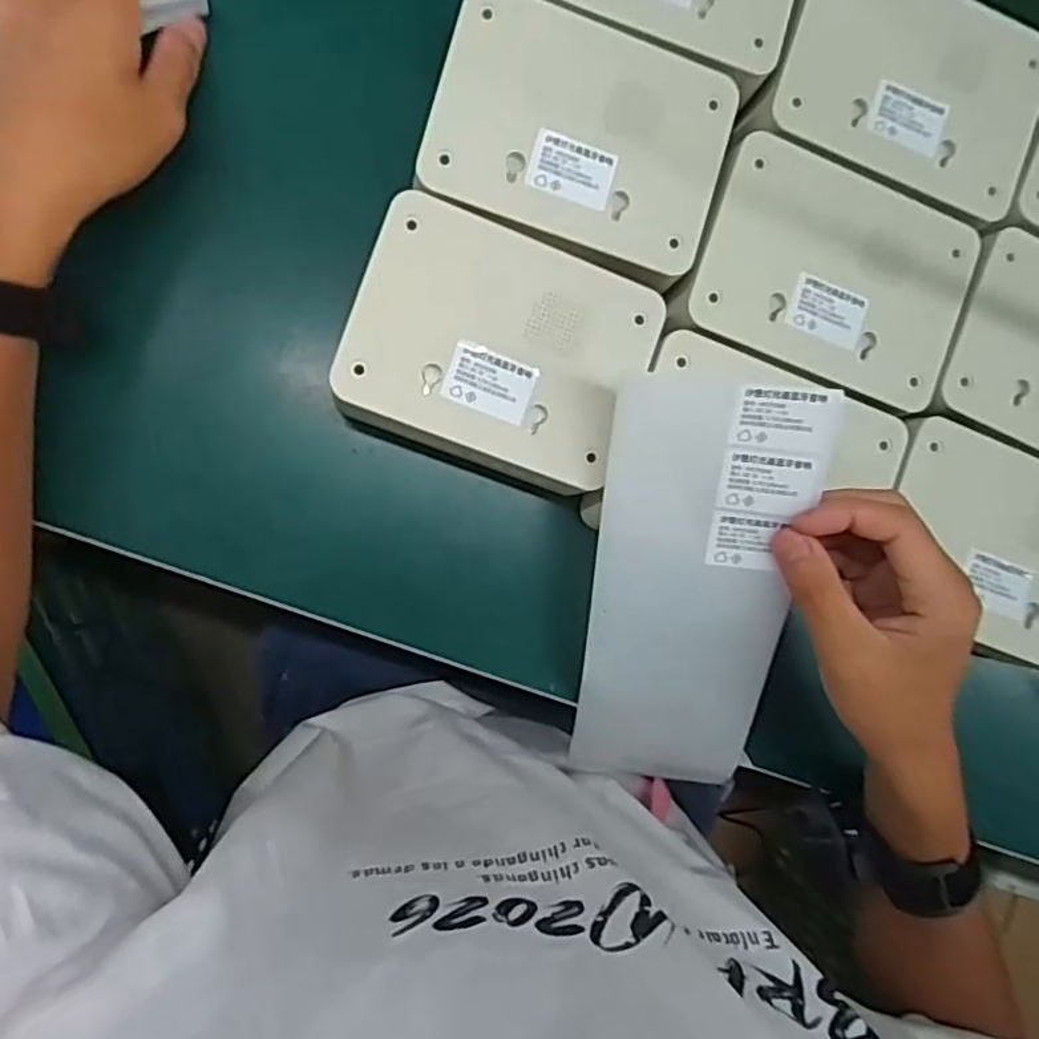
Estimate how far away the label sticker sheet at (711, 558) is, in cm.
40.4
